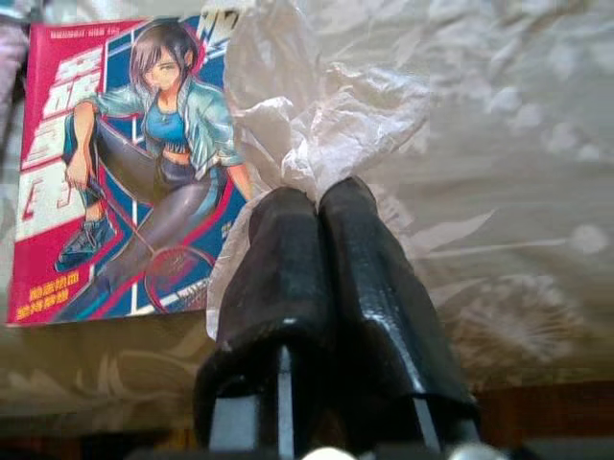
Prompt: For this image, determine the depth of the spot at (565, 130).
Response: ~11 inches

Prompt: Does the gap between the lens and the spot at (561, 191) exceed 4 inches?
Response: yes

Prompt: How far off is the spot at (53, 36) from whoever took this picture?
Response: ~10 inches

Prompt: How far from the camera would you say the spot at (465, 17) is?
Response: ~12 inches

